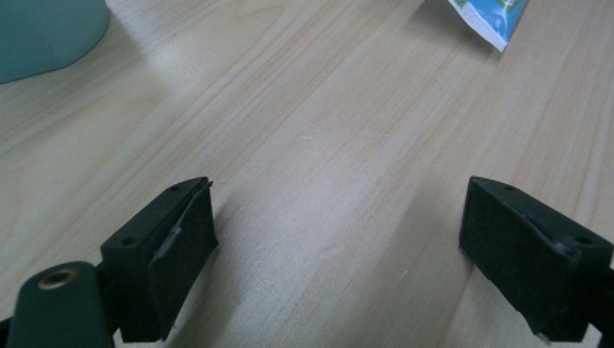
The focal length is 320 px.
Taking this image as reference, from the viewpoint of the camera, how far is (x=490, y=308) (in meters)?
0.09

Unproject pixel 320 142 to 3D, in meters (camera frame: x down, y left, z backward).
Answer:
(-0.012, -0.005, -0.121)

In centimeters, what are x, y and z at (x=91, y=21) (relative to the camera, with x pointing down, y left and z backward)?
(-6.9, 9.7, -14.0)

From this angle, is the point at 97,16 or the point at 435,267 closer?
the point at 435,267

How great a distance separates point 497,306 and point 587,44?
0.461 ft

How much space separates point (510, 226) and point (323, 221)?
0.177 ft

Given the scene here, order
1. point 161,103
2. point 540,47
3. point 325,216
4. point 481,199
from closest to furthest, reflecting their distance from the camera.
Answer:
point 481,199 < point 325,216 < point 161,103 < point 540,47

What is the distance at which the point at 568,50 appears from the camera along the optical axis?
0.488 feet

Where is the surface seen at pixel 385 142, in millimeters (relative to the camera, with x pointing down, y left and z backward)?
(-12, -30, -122)

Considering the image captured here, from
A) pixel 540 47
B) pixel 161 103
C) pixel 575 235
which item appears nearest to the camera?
pixel 575 235

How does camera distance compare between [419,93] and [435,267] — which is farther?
[419,93]

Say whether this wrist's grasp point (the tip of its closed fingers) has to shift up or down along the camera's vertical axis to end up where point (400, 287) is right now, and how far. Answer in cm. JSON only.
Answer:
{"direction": "down", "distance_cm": 2.7}

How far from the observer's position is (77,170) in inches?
4.48

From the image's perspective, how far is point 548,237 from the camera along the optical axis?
63mm

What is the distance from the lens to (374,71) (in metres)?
0.14

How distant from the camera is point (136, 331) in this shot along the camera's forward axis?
0.06m

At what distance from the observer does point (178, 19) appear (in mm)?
156

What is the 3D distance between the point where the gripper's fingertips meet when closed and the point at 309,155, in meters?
0.02

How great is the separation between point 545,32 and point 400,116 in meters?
0.10

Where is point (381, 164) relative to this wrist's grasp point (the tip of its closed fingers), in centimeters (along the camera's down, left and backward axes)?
(-1.1, -1.8, -0.3)

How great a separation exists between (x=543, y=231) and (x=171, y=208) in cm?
8.0

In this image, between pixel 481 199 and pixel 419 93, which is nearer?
pixel 481 199

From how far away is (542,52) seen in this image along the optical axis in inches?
5.82

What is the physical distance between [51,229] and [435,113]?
0.481ft

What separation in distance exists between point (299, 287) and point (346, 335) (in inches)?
0.75

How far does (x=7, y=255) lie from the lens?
0.10 m

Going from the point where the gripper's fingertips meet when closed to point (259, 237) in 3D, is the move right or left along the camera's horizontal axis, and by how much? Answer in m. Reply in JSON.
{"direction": "left", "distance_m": 0.025}
